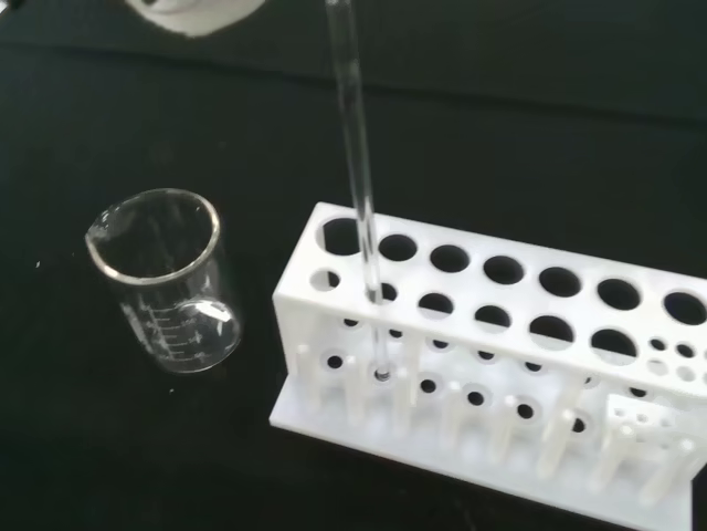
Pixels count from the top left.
- farther from camera: the rack located at (498, 371) than the rod located at (360, 188)?
(A) No
(B) Yes
- (B) Yes
- Can you measure the rod located at (360, 188) to the rack located at (498, 371)?
(A) 8.0 centimeters
(B) 17.9 centimeters
(C) 5.4 centimeters
(D) 12.0 centimeters
- (B) 17.9 centimeters
- How far is the surface at (283, 45) from me, looking through this camera?
(A) 64.5 centimeters
(B) 17.4 centimeters
(C) 41.7 centimeters
(D) 27.0 centimeters
- (A) 64.5 centimeters
- how far away is the surface at (653, 77) from the camera in this shot
(A) 59.3 centimeters
(B) 28.7 centimeters
(C) 122.4 centimeters
- (A) 59.3 centimeters
- From this vantage point, how far off is the surface at (91, 115)?
(A) 29.7 centimeters
(B) 58.6 centimeters
- (B) 58.6 centimeters
- Depth to the surface at (261, 124), please.
(A) 15.1 centimeters
(B) 57.2 centimeters
(C) 29.4 centimeters
(D) 7.8 centimeters
- (B) 57.2 centimeters
- For this image, determine the depth of the surface at (289, 126).
(A) 27.0 centimeters
(B) 6.1 centimeters
(C) 56.8 centimeters
(D) 12.8 centimeters
- (C) 56.8 centimeters
